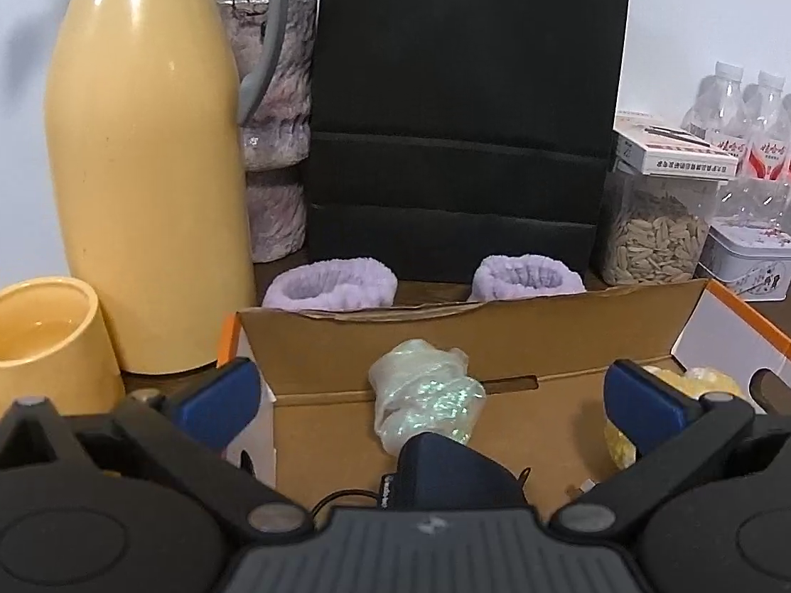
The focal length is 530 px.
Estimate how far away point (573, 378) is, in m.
0.353
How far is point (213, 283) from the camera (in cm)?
32.5
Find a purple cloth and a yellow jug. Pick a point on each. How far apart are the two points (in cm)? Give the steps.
Purple cloth: at (340, 285), depth ≈ 34.1 cm
Yellow jug: at (146, 99), depth ≈ 25.8 cm
Gap across the image ≈ 14.8 cm
Depth gap = 34.1 - 25.8 = 8.3 cm
Distance = √(gap across the image² + depth gap²) = √(14.8² + 8.3²) = 17.0 cm
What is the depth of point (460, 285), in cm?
47.3
